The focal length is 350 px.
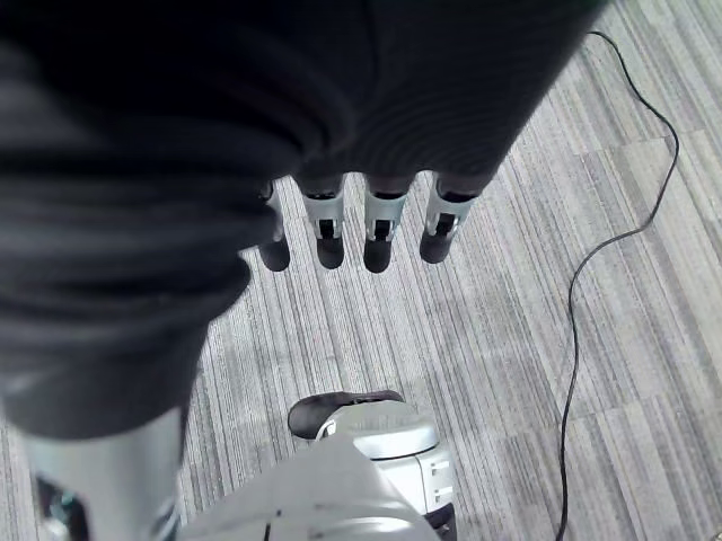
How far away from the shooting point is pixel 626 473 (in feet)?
1.939

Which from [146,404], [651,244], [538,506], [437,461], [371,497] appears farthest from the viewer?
[651,244]

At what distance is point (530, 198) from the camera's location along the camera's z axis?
689mm

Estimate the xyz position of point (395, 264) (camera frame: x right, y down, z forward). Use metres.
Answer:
(0.097, -0.045, 0.654)

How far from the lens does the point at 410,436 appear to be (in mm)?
261

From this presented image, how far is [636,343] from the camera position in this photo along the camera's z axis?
63.4 centimetres

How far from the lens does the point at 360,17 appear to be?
0.051 m

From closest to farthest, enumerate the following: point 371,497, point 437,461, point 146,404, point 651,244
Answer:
point 146,404 → point 371,497 → point 437,461 → point 651,244

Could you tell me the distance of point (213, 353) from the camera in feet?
2.011

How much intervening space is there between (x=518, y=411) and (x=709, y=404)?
341 mm

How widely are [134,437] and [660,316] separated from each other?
0.843 meters

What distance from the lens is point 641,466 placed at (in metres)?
0.594

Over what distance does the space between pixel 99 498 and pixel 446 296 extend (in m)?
0.624

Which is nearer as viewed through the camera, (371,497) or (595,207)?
(371,497)

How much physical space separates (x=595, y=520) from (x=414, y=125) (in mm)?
759

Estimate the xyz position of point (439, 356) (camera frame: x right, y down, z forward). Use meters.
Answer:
(0.168, 0.118, 0.619)

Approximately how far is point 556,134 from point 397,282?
0.457 metres

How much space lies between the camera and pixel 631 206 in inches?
27.09

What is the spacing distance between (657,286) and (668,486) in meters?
0.342

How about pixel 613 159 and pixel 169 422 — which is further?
pixel 613 159

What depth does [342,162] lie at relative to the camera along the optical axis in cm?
8.7

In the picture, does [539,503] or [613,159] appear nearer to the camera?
[539,503]

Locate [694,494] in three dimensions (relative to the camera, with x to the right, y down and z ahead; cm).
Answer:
(58.7, 34.3, 58.3)
